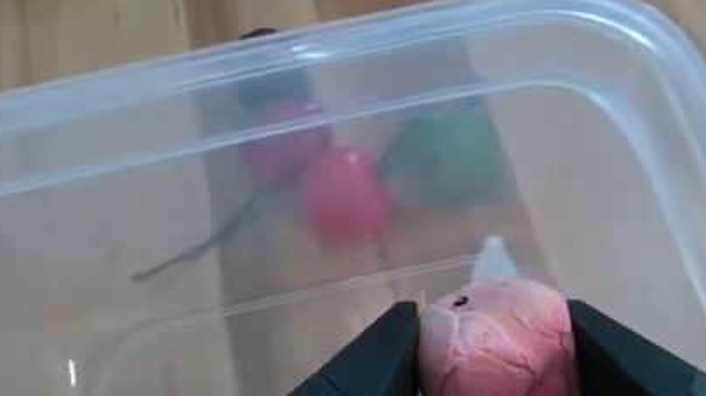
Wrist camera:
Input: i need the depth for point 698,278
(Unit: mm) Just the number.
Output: 134
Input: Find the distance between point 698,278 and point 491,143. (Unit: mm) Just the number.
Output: 68
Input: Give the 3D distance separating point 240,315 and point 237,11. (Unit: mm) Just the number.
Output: 109
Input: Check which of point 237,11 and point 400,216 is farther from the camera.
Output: point 237,11
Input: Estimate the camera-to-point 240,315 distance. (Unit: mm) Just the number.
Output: 157
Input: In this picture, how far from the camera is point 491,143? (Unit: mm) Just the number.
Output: 164
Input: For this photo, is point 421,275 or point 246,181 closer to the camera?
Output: point 421,275
